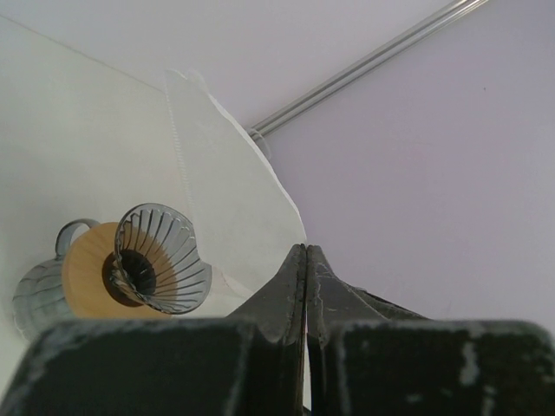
The spot at pixel <316, 256> has a depth from the camera of 5.1 inches.
Comparing the spot at pixel <165, 256> with the spot at pixel <518, 107>, the object at greater depth is the spot at pixel <518, 107>.
Relative to the camera, the spot at pixel <132, 151> sits at a depth of 24.6 inches.
